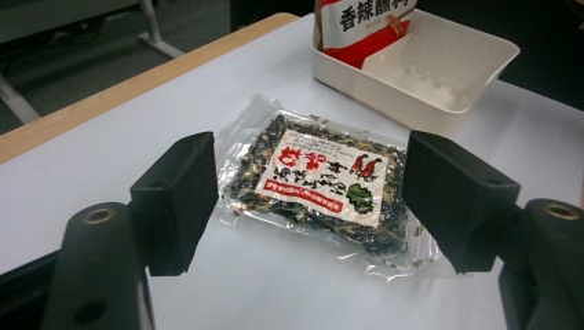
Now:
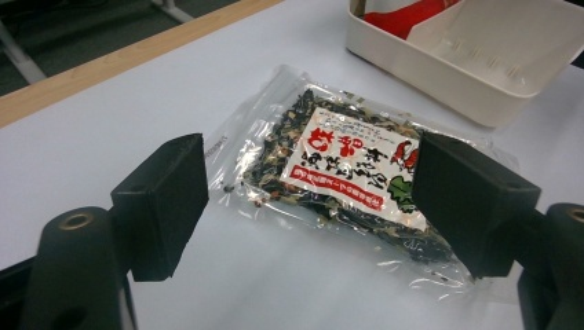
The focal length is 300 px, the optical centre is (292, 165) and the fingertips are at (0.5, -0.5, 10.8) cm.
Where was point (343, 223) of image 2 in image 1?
[308, 225]
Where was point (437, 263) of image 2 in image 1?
[387, 253]
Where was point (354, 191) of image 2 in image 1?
[318, 198]
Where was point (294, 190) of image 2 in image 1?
[267, 200]
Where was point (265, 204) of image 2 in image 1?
[242, 212]
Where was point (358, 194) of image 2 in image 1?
[321, 200]
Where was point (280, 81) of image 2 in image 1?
[255, 108]
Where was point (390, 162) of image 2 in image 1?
[349, 173]
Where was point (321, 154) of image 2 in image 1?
[290, 169]
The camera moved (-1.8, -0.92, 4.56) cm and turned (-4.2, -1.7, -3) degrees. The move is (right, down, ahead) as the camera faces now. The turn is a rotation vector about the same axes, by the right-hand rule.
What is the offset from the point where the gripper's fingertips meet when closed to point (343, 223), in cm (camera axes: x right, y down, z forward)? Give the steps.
In image 1: (308, 225)
Lens distortion: small
With the camera's turn undone = (308, 225) rotated by (4.2, 1.7, 3) degrees = (314, 203)
Disparity in x = 314 − 343 = -29 px
Pixels from centre = 314 − 292 = 22 px
Depth = (focal length × move right − pixels from centre × move ahead) ÷ disparity = (300 × (-1.8) − 22 × 4.56) ÷ (-29) = (-540 − 100.32) ÷ (-29) = -640.32 ÷ (-29) = 22.1 cm
Right of the camera = (x − centre x) × depth ÷ focal length = (343 − 292) × 22.1 ÷ 300 = 3.8 cm
Down from the camera = (y − centre y) × depth ÷ focal length = (223 − 165) × 22.1 ÷ 300 = 4.3 cm
Offset = (right, down, depth) − fingertips = (3.8, 4.3, 22.1) − (0.5, -0.5, 10.8) = (3.3, 4.8, 11.3) cm
Between the fingers? no
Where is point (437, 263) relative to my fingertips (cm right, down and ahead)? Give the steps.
In image 1: (387, 253)
Lens distortion: small
With the camera's turn undone = (387, 253) rotated by (4.2, 1.7, 3) degrees = (391, 235)
Disparity in x = 391 − 437 = -46 px
Pixels from centre = 391 − 292 = 99 px
Depth = (focal length × move right − pixels from centre × move ahead) ÷ disparity = (300 × (-1.8) − 99 × 4.56) ÷ (-46) = (-540 − 451.44) ÷ (-46) = -991.44 ÷ (-46) = 21.6 cm
Right of the camera = (x − centre x) × depth ÷ focal length = (437 − 292) × 21.6 ÷ 300 = 10.4 cm
Down from the camera = (y − centre y) × depth ÷ focal length = (263 − 165) × 21.6 ÷ 300 = 7.1 cm
Offset = (right, down, depth) − fingertips = (10.4, 7.1, 21.6) − (0.5, -0.5, 10.8) = (9.9, 7.6, 10.8) cm
Between the fingers? no
